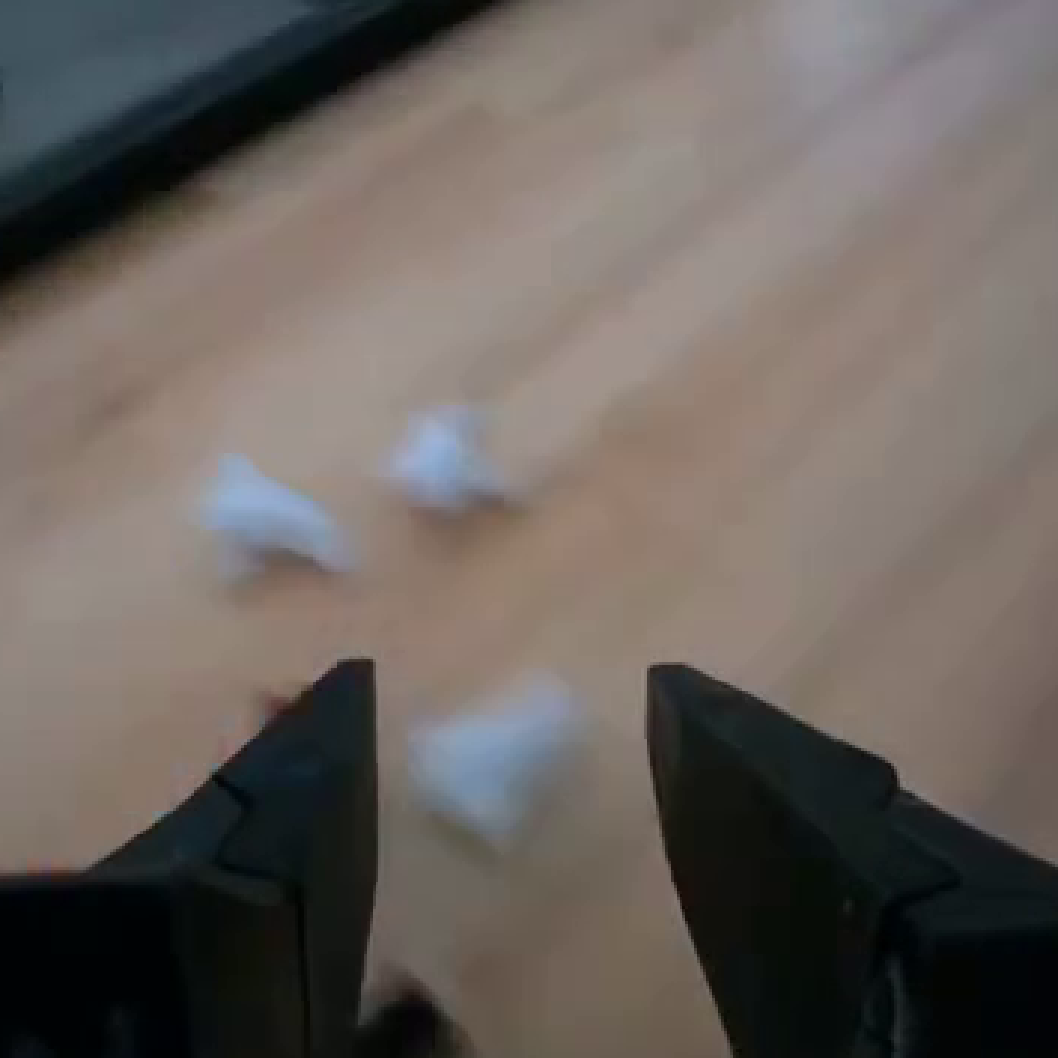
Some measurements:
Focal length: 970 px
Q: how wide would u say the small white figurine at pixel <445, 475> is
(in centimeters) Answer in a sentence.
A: The breadth of the small white figurine at pixel <445, 475> is about 1.9 cm.
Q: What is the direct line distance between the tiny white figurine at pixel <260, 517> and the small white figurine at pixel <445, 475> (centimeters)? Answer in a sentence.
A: Taking depth into account, the tiny white figurine at pixel <260, 517> and the small white figurine at pixel <445, 475> are 3.8 cm apart.
